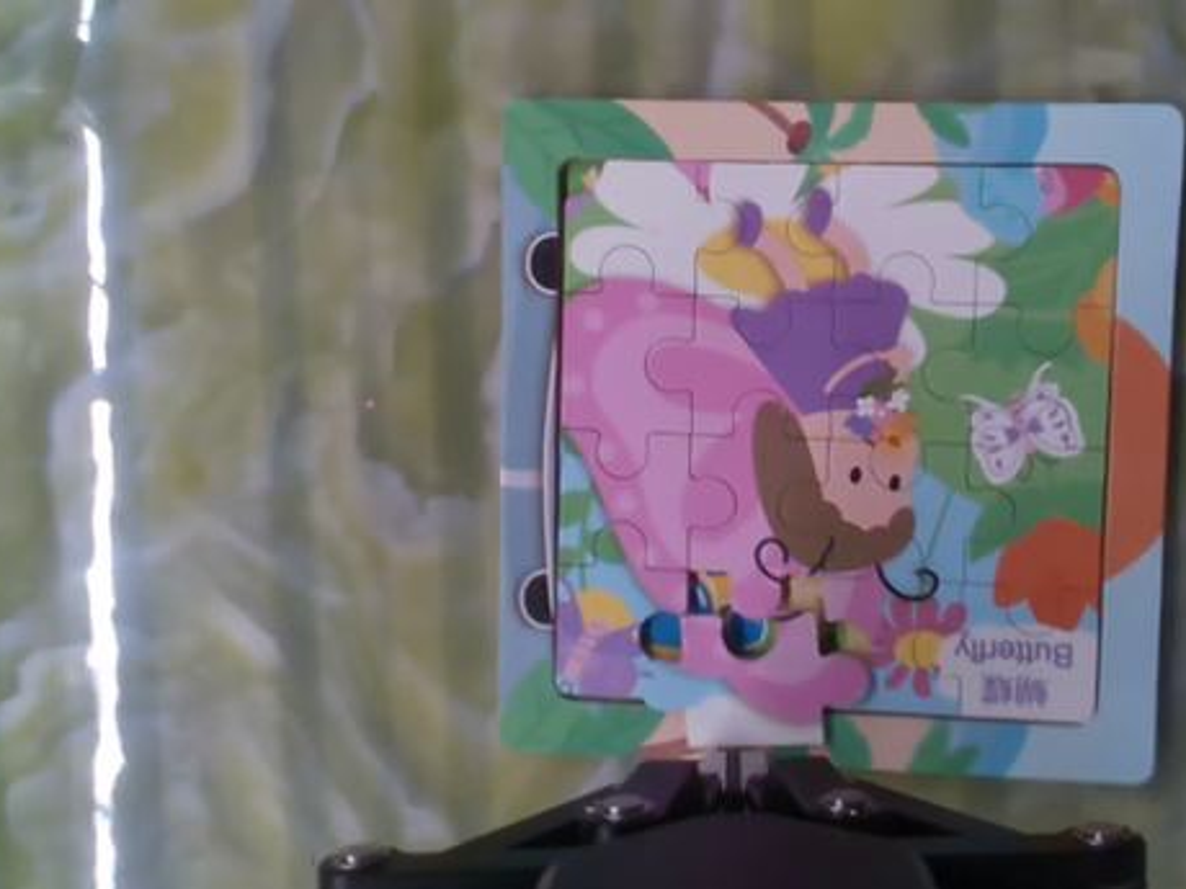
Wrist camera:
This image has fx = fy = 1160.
[request] Edge to edge, how wide is the puzzle at <859, 374>, in cm? Return JSON.
[reply] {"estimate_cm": 13.6}
[request] camera to the puzzle at <859, 374> distance pls
Measure in cm. Return JSON.
[reply] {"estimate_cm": 25.9}
